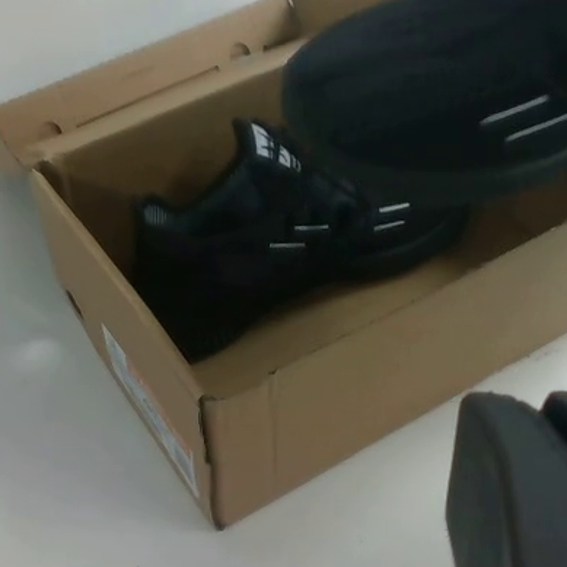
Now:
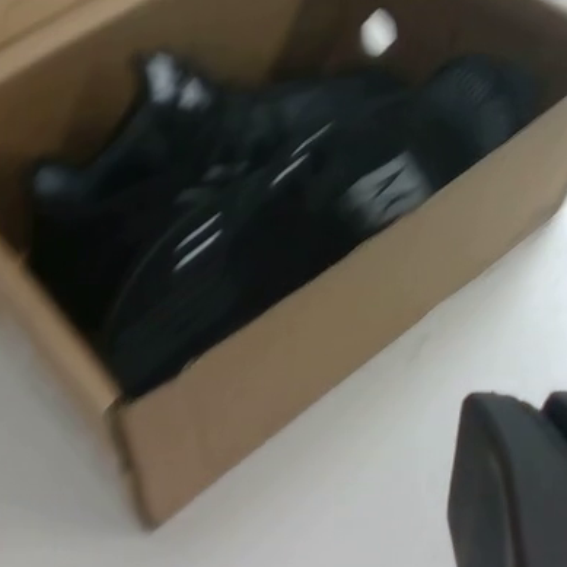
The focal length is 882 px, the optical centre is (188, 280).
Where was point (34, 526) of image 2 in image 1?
[109, 518]
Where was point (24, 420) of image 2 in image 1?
[107, 426]
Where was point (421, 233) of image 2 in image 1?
[483, 291]
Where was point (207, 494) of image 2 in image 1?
[266, 508]
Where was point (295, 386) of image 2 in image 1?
[355, 418]
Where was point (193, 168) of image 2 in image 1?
[281, 219]
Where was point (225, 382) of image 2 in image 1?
[297, 397]
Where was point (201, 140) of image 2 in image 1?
[291, 196]
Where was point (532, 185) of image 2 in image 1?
out of view
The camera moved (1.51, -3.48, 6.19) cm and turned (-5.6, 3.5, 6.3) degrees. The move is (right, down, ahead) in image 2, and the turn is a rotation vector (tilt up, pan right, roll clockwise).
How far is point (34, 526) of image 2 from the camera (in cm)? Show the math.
Match in image 1: (109, 518)
Lens distortion: small
Without the rotation = (109, 518) rotated by (5.6, -3.5, -6.3) degrees = (78, 439)
Disparity in y = 439 - 526 = -87 px
Pixels from centre = 439 - 280 = 159 px
Depth = (focal length * move down - pixels from centre * move ahead) / disparity = (882 * (-3.48) - 159 * 6.19) / (-87) = (-3069.36 - 984.21) / (-87) = -4053.57 / (-87) = 46.6 cm
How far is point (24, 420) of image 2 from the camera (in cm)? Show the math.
Match in image 1: (107, 426)
Lens distortion: small
Without the rotation = (107, 426) rotated by (5.6, -3.5, -6.3) degrees = (65, 350)
Disparity in y = 350 - 420 = -70 px
Pixels from centre = 350 - 280 = 70 px
Depth = (focal length * move down - pixels from centre * move ahead) / disparity = (882 * (-3.48) - 70 * 6.19) / (-70) = (-3069.36 - 433.3) / (-70) = -3502.66 / (-70) = 50.0 cm
